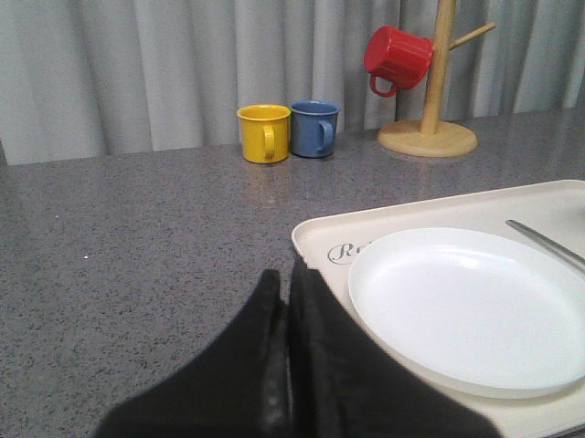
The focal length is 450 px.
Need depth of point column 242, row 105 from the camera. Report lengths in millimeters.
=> around 696 mm
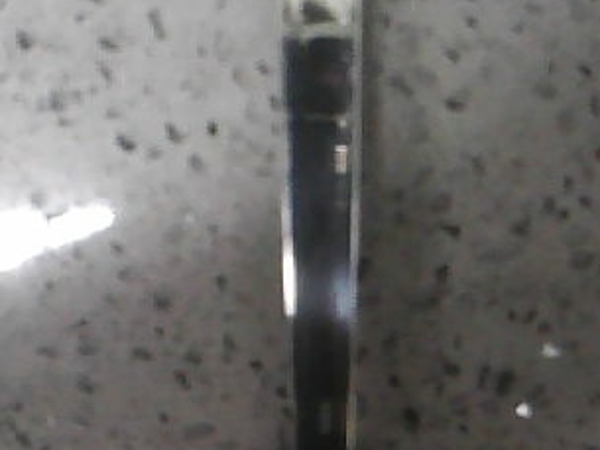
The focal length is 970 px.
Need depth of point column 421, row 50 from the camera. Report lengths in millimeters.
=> around 109 mm
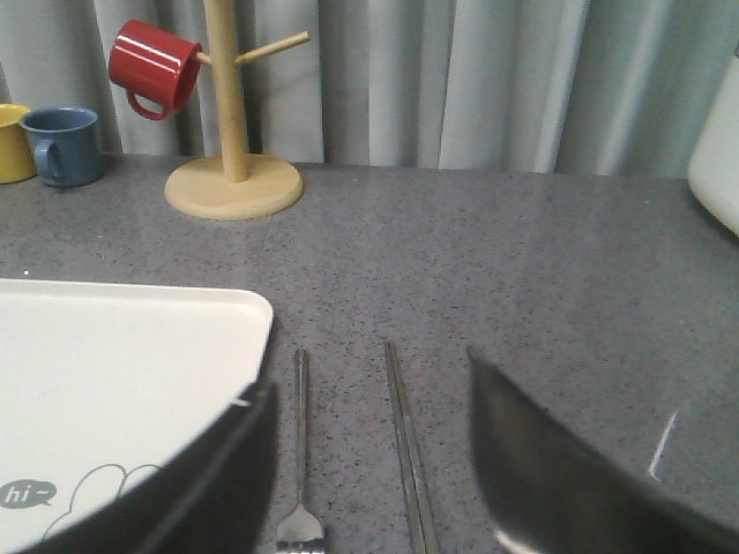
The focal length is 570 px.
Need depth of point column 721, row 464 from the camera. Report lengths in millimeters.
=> around 352 mm
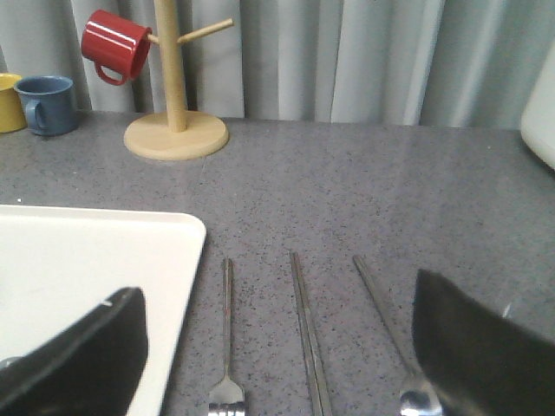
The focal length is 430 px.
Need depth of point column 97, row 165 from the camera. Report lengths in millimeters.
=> around 564 mm
